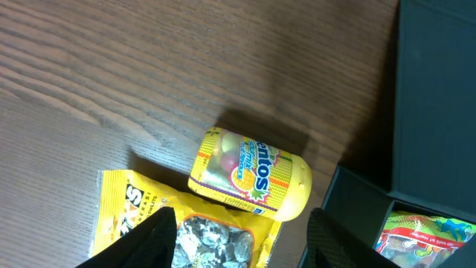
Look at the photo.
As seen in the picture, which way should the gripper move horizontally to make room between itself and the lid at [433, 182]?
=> Left.
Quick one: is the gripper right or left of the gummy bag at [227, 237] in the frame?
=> Right.
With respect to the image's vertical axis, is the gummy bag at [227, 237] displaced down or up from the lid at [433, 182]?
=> Down.
